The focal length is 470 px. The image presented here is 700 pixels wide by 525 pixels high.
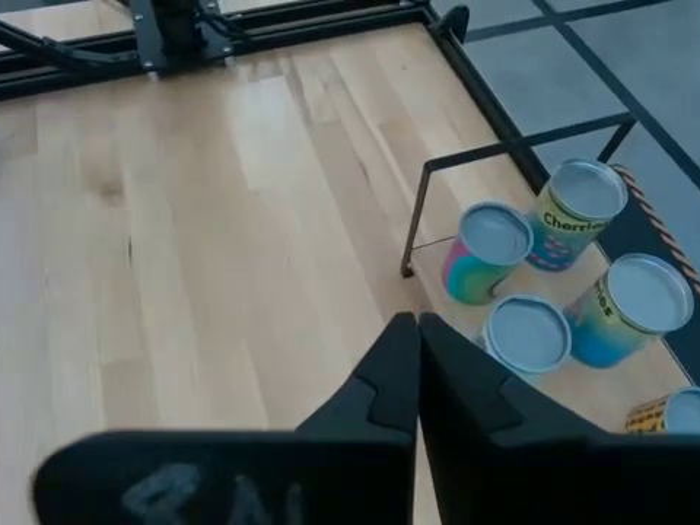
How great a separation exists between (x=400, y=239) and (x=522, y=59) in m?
1.81

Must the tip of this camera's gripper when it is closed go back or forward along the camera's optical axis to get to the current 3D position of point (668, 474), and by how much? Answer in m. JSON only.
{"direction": "back", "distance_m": 0.076}

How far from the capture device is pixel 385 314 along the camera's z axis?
19.84 inches

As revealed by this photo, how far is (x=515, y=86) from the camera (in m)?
1.91

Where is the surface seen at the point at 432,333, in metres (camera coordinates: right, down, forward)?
(0.016, 0.014, 0.093)

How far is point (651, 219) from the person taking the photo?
156.6 cm

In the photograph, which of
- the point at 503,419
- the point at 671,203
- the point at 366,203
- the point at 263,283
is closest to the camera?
the point at 503,419

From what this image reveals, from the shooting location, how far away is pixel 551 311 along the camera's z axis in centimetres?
37.3

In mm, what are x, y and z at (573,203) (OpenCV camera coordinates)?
(197, -52, 407)

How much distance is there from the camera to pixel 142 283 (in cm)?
51.7

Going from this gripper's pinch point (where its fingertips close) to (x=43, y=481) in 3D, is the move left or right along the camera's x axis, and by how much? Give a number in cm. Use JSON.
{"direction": "left", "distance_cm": 3.7}

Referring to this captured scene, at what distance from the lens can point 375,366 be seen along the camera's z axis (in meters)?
0.08

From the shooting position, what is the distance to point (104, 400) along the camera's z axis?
456mm

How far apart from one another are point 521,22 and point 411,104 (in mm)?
1846

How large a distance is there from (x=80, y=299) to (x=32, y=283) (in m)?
0.06

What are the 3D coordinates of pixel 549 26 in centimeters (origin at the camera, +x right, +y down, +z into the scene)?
(90.8, -107.3, 210.8)

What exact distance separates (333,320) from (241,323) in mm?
95

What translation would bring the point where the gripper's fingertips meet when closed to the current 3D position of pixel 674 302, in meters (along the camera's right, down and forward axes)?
(0.242, 0.014, 0.253)

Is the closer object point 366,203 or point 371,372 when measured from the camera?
point 371,372

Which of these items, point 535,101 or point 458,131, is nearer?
point 458,131

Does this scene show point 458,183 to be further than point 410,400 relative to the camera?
Yes

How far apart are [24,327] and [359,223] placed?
0.37m

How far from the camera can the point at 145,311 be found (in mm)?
501

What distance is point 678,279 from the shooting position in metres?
0.37

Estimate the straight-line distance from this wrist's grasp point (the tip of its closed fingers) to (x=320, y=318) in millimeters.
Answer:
396

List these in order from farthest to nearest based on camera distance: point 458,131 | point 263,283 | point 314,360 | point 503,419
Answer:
point 458,131, point 263,283, point 314,360, point 503,419

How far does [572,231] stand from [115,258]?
0.47 meters
